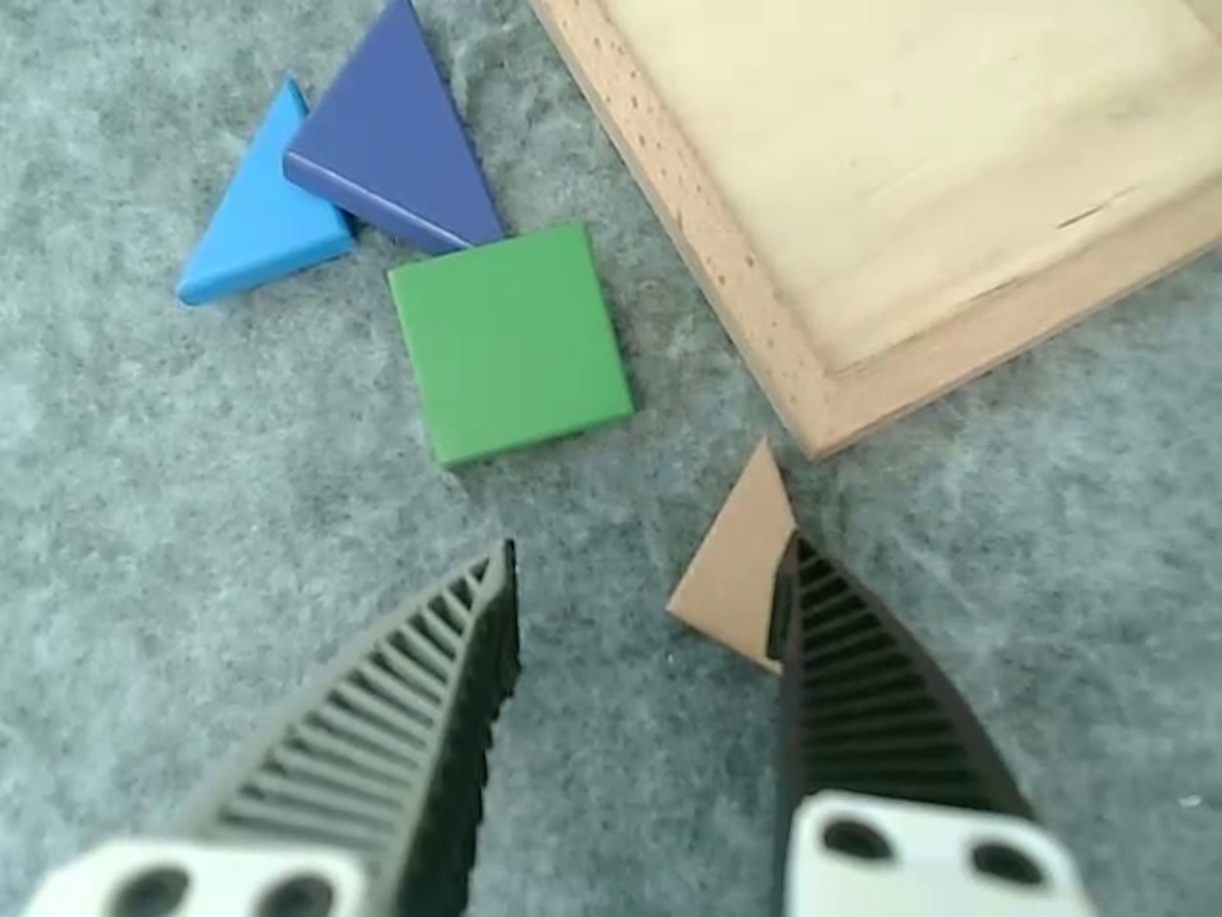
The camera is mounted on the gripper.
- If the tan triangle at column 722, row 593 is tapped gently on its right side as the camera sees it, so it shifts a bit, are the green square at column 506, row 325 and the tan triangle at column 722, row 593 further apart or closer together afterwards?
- Closer together.
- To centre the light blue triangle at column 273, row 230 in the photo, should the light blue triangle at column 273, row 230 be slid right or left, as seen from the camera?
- Right.
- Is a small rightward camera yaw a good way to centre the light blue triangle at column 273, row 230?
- No.
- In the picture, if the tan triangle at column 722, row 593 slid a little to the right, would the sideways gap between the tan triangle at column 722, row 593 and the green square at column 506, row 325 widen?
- Yes.
